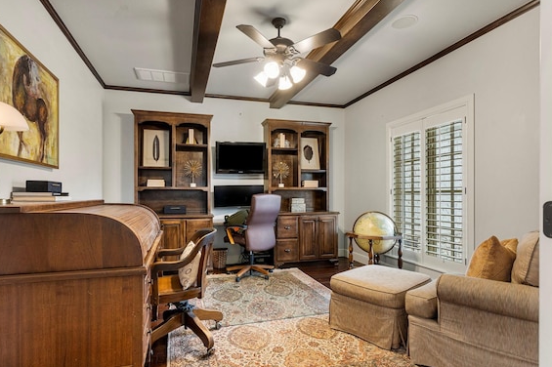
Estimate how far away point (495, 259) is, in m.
1.619
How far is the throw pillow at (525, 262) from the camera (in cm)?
149.7
